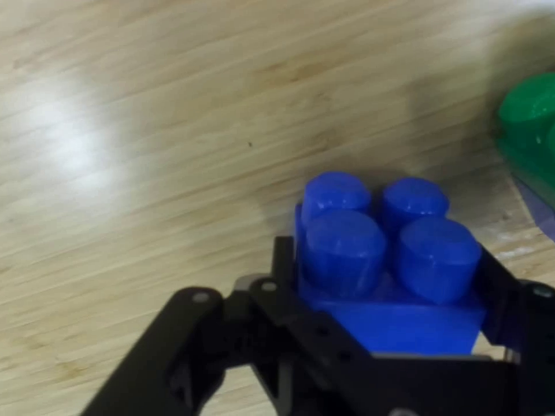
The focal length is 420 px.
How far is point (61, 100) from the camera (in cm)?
15.9
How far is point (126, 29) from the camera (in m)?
0.148
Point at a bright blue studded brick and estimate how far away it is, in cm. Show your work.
Location: (396, 323)
Endpoints: (298, 263), (476, 263)
Span in the image = 476 − 298 = 178 px
Actual span ≈ 5.7 cm
Distance = focal length × actual span ÷ span in the image = 420 × 5.7 ÷ 178 = 13.4 cm
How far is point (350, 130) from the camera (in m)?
0.174
